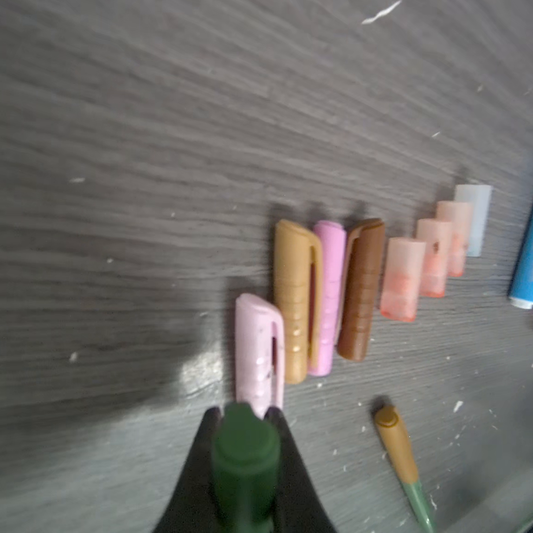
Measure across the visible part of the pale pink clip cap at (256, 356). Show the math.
True size ≈ 1.8 cm
Opposite edges: (235, 356), (284, 356)
Apparent size = 284 − 235 = 49 px
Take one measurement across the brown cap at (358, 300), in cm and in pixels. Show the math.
True size ≈ 5.7 cm
Opposite edges: (351, 359), (368, 219)
Apparent size = √((368 − 351)² + (359 − 219)²) = 141 px
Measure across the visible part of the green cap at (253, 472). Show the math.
True size ≈ 1.3 cm
Opposite edges: (213, 472), (277, 472)
Apparent size = 277 − 213 = 64 px
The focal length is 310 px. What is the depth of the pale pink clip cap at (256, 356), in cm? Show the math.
Distance from the camera = focal length × true size / apparent size = 310 × 1.8 / 49 = 11.4 cm
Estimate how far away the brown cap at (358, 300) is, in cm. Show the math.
Distance from the camera = focal length × true size / apparent size = 310 × 5.7 / 141 = 12.5 cm
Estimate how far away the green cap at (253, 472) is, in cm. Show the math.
Distance from the camera = focal length × true size / apparent size = 310 × 1.3 / 64 = 6.3 cm
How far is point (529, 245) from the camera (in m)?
0.22
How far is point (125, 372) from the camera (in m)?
0.10
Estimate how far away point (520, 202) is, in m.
0.21
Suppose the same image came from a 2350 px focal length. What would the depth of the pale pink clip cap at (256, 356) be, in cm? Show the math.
Distance from the camera = focal length × true size / apparent size = 2350 × 1.8 / 49 = 86.3 cm
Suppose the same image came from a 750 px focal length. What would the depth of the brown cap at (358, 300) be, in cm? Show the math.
Distance from the camera = focal length × true size / apparent size = 750 × 5.7 / 141 = 30.3 cm
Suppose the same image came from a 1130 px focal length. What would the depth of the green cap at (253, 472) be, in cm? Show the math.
Distance from the camera = focal length × true size / apparent size = 1130 × 1.3 / 64 = 23.0 cm
